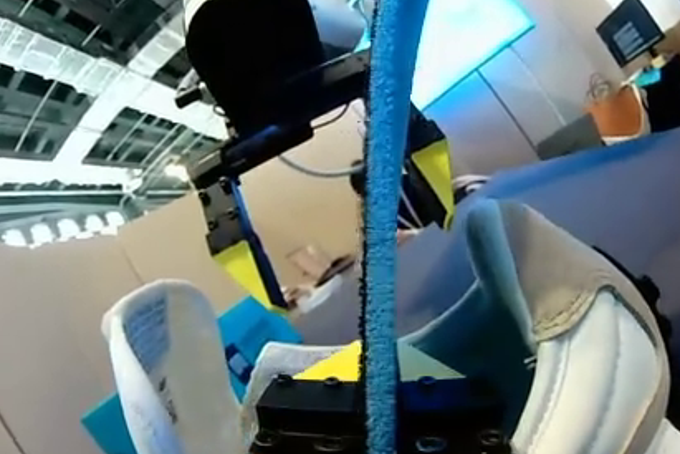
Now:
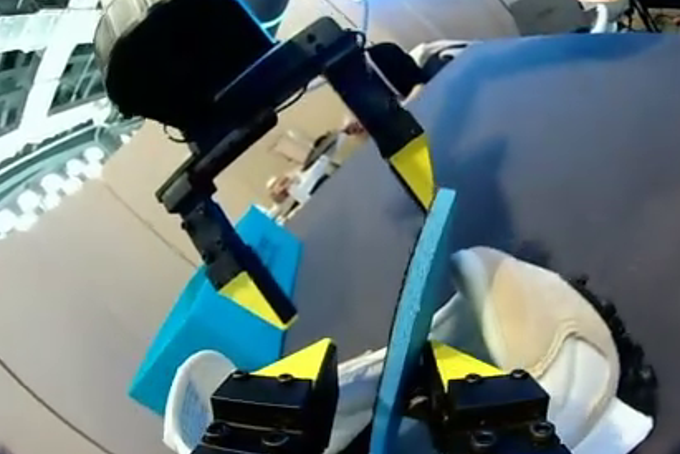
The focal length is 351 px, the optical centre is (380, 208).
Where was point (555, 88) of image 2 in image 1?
[576, 189]
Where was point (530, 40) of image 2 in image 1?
[554, 160]
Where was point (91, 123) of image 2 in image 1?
[120, 188]
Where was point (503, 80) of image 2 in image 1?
[527, 193]
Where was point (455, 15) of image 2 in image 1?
[485, 155]
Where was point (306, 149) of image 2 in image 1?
[323, 268]
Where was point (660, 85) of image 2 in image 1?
[676, 162]
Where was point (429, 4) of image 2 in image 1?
[461, 140]
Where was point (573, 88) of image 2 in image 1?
[593, 186]
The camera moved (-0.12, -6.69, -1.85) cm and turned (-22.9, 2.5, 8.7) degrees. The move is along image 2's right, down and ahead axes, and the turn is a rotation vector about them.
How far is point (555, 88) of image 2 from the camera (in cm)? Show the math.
Match in image 1: (576, 189)
Lens distortion: too large to triangulate
Estimated depth: about 38.7 cm
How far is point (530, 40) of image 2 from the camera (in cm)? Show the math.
Match in image 1: (554, 160)
Lens distortion: too large to triangulate
Estimated depth: about 57.2 cm
